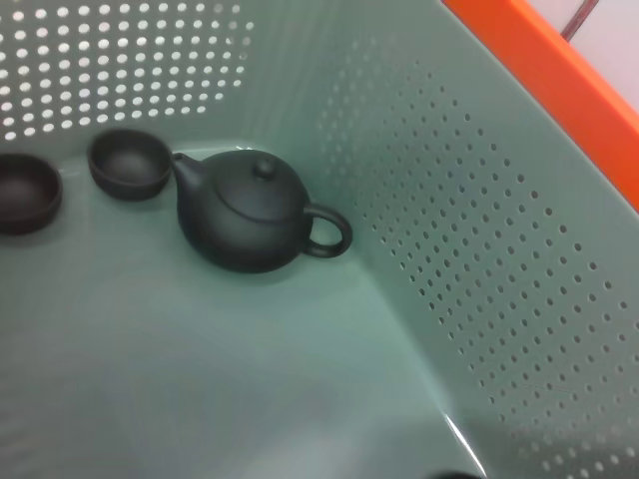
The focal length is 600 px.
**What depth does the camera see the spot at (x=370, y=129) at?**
~36.0 cm

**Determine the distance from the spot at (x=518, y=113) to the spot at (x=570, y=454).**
~17.3 cm

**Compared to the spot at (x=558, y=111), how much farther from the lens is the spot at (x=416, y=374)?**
~10.8 cm

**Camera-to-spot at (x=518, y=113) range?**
~27.8 cm

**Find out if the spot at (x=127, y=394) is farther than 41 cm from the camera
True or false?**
False

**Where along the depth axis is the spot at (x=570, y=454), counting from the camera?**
~30.8 cm

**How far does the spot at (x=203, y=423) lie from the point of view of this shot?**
~31.0 cm

